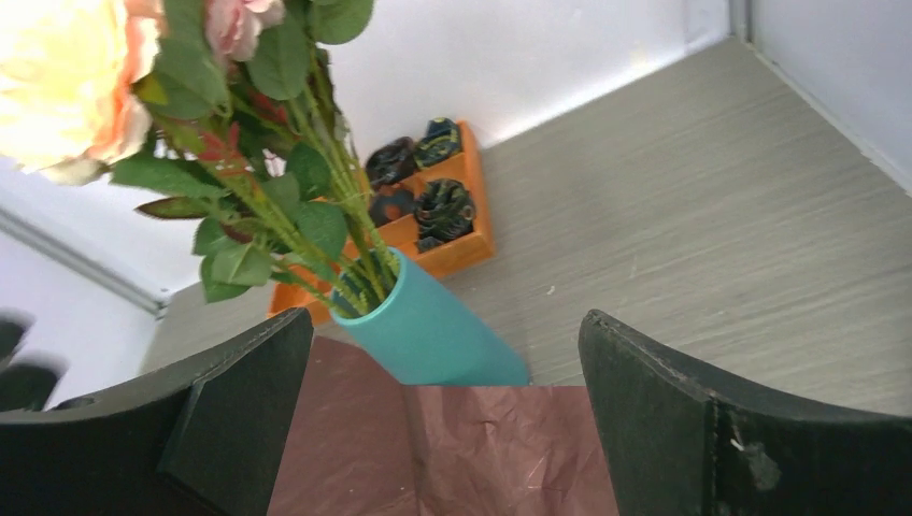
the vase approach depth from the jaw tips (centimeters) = 10.0
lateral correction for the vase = left
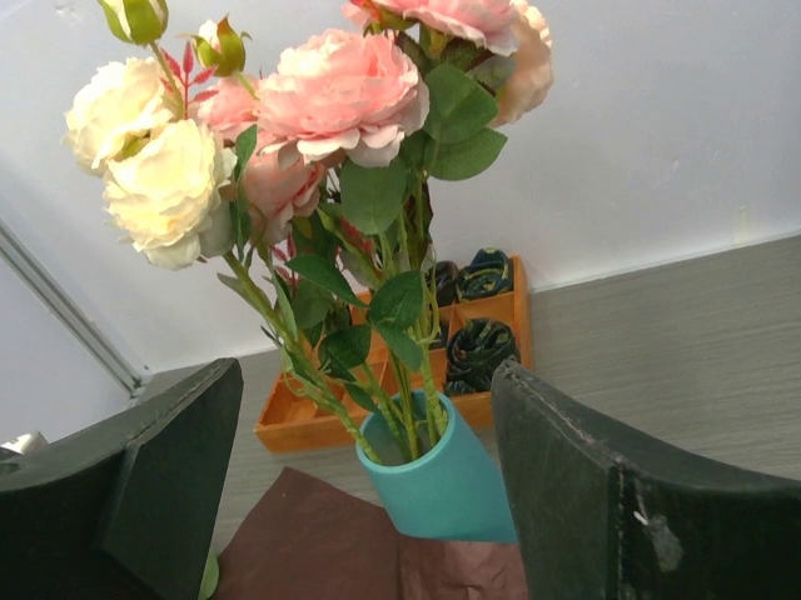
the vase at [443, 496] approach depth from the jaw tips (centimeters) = 4.2
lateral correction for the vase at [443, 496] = right
